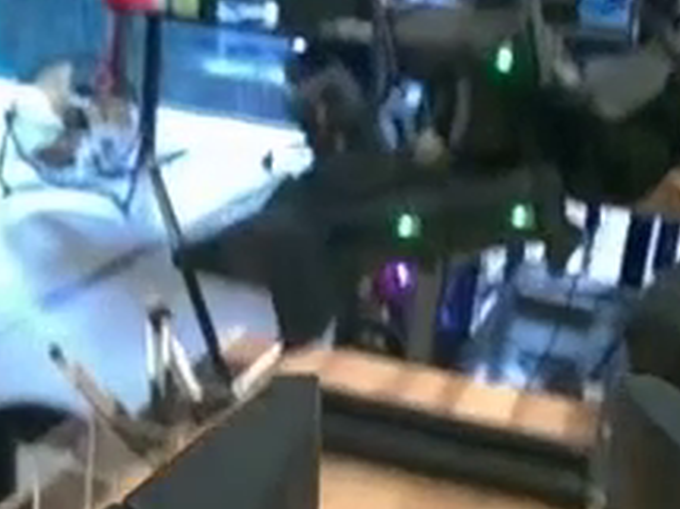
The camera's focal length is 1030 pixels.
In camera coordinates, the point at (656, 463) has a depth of nine centimetres.
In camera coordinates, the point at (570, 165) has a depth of fifty-four centimetres.
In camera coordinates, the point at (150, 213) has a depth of four hundred twenty-seven centimetres.
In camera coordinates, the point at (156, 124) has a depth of four hundred fifty-eight centimetres.
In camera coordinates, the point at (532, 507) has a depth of seventy centimetres.
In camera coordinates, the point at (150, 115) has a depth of four hundred forty-nine centimetres.
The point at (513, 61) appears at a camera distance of fifty centimetres.
